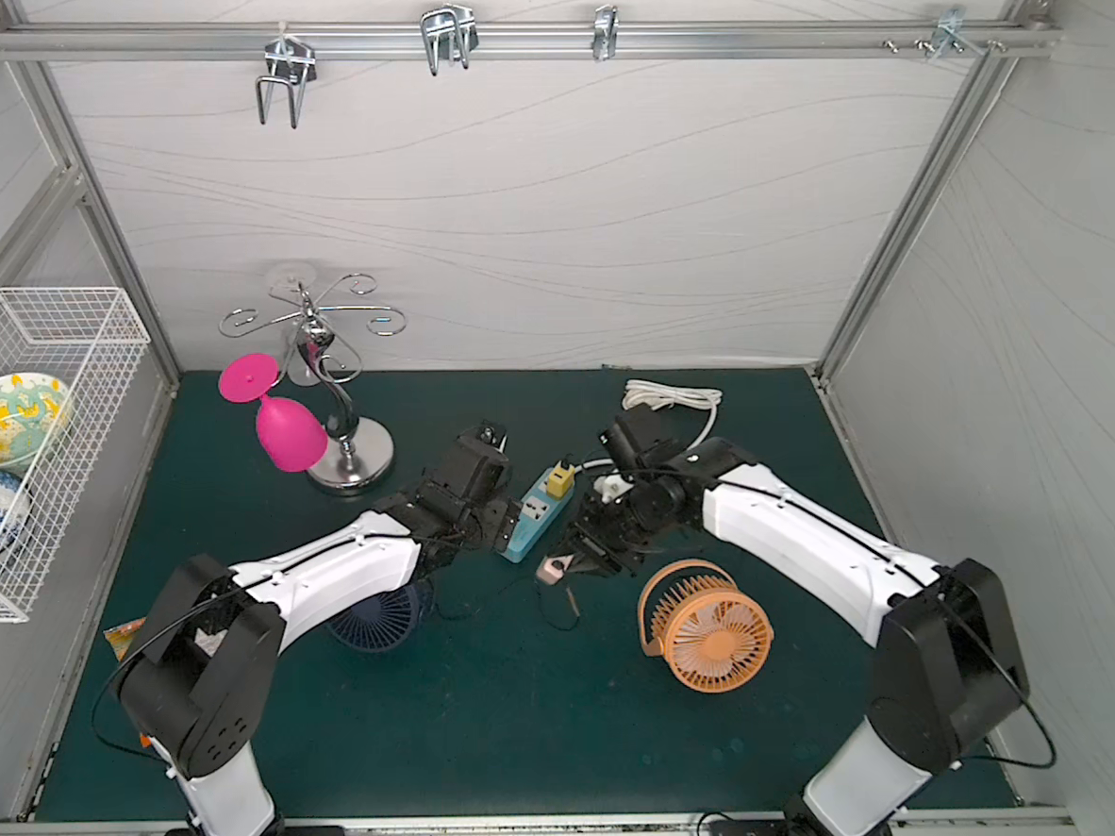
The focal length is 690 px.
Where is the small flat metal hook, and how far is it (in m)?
(604, 41), 0.800 m
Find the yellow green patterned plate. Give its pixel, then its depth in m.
(0, 423), 0.715 m
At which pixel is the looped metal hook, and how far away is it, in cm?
(449, 31), 78.3 cm
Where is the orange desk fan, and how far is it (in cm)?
(712, 634), 82.3 cm
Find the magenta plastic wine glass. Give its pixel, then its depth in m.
(291, 436), 0.927 m
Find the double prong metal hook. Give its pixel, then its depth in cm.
(291, 59), 80.2 cm
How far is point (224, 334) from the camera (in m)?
0.895
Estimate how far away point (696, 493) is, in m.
0.609
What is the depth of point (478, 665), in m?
0.903
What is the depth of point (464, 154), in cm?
95.6
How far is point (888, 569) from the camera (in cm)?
49.9
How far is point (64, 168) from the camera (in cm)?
94.1
